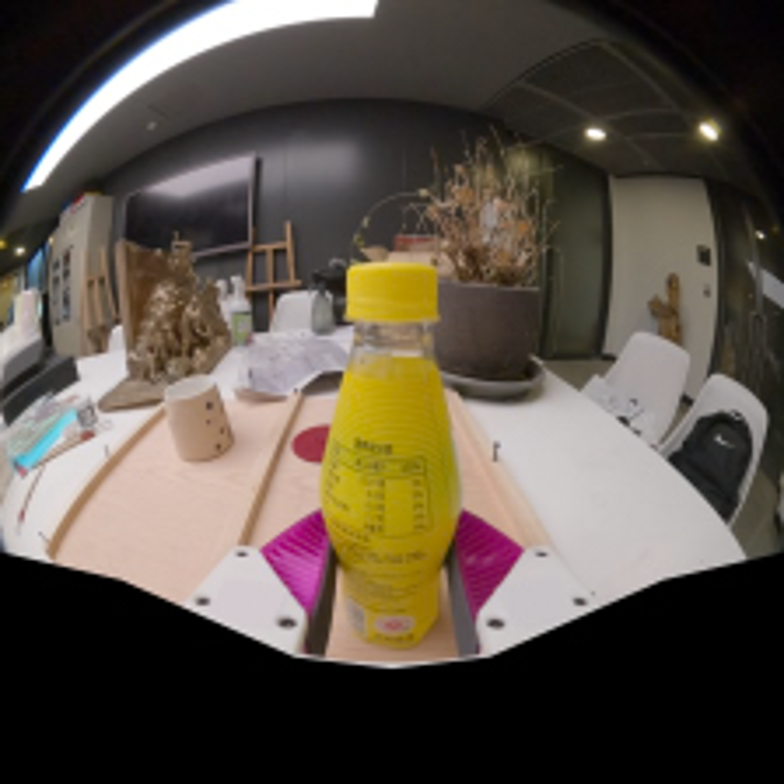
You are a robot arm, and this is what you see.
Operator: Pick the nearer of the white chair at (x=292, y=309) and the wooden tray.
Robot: wooden tray
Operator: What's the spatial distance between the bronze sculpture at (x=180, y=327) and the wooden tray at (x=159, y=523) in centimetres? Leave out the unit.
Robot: 59.8
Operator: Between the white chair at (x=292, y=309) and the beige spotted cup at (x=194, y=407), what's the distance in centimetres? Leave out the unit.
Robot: 164.6
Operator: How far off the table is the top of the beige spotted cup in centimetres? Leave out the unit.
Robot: 9.1
